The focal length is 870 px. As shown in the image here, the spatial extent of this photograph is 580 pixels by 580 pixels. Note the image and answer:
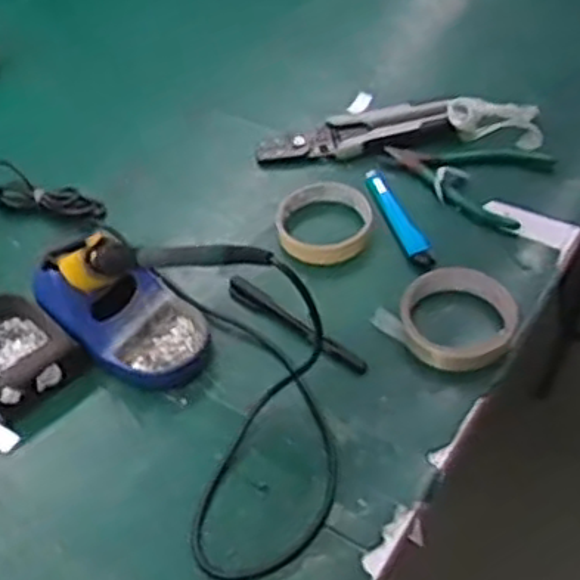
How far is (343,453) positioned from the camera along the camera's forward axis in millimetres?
602

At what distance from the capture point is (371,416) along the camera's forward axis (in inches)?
24.46

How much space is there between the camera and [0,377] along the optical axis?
0.63m

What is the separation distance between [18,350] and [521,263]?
40.8cm

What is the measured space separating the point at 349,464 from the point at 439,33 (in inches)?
31.17

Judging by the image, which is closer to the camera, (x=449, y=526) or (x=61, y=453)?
(x=61, y=453)

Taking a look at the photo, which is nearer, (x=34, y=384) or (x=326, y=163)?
(x=34, y=384)

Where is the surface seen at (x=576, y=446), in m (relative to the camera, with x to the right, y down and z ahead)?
(0.510, 0.278, 1.544)

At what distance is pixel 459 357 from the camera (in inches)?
25.46

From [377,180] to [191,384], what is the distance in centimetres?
25.5

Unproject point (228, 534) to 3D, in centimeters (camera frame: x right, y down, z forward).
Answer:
(-4.0, 16.0, 57.0)

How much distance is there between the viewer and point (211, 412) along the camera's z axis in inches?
24.96

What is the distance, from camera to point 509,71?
1.10 m

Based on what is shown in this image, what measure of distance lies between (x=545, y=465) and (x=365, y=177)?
1.01 m

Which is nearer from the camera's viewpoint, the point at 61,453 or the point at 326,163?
the point at 61,453

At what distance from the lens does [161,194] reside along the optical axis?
0.79 m

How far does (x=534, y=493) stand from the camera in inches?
65.19

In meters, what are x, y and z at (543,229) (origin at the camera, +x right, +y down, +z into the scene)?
(0.216, -0.051, 0.734)

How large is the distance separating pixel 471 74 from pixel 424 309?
1.850 feet

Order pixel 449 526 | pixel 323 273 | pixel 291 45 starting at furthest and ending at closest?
pixel 449 526, pixel 291 45, pixel 323 273

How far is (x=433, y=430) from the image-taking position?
612 millimetres

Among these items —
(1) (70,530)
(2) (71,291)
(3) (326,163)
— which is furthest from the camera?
(3) (326,163)

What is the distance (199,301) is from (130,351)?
7.1 centimetres
